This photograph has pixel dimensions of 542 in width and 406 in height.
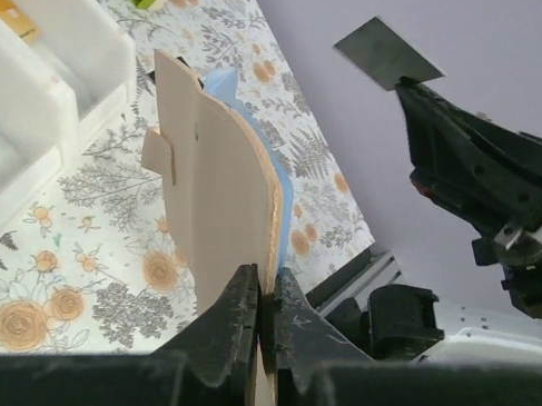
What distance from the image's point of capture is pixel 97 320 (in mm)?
407

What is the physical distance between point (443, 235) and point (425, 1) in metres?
0.395

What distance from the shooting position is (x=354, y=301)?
70.4 cm

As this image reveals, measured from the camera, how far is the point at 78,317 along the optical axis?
396 mm

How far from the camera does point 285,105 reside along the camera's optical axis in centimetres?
82.6

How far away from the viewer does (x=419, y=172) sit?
14.28 inches

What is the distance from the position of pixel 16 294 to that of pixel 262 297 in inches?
12.47

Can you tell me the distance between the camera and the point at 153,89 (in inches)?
22.96

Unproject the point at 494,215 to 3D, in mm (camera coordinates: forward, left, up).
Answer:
(331, -155, -9)

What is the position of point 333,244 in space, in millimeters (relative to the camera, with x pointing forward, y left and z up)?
(761, -99, -66)

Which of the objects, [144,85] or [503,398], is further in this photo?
[144,85]

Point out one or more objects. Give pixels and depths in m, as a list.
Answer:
- holder [226, 198]: 0.153 m

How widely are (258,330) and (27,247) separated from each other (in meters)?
0.339

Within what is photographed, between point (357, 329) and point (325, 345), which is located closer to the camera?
point (325, 345)

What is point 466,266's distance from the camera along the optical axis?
0.836 m

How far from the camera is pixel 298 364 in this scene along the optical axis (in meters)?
0.073

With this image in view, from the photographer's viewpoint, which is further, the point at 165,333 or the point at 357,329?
the point at 357,329

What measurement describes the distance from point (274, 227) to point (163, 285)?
0.376m
